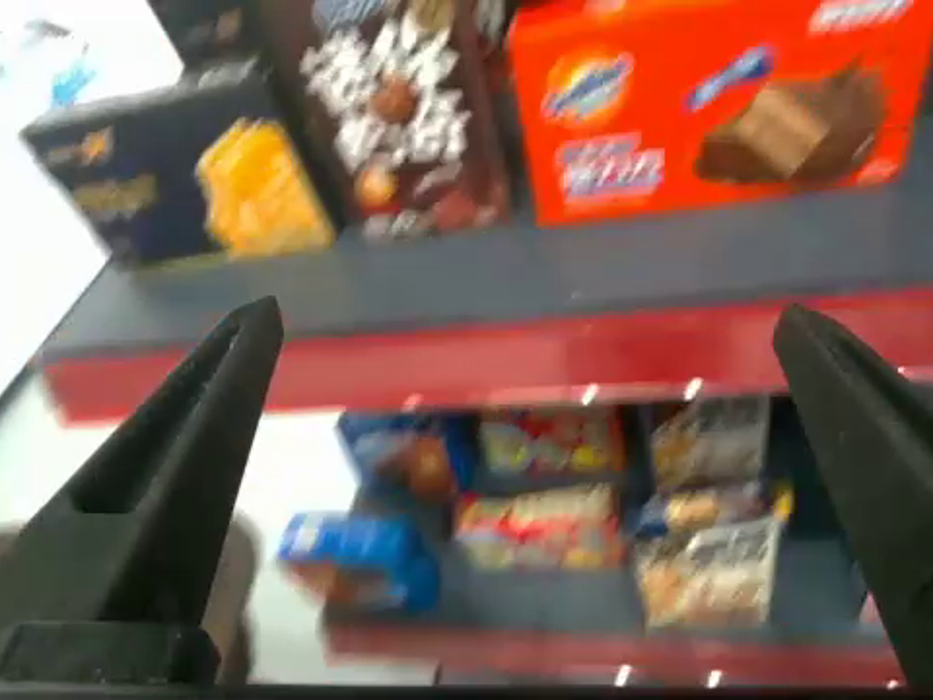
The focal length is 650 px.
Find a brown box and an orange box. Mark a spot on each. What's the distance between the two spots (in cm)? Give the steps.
Brown box: pixel (376, 59), depth ≈ 29.7 cm
Orange box: pixel (704, 104), depth ≈ 29.3 cm
Gap in the image plane ≈ 15.2 cm
Depth gap = 29.7 - 29.3 = 0.4 cm
Distance = √(gap in the image plane² + depth gap²) = √(15.2² + 0.4²) = 15.2 cm
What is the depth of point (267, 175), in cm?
35.7
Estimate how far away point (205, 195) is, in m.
0.372
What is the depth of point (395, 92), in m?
0.307
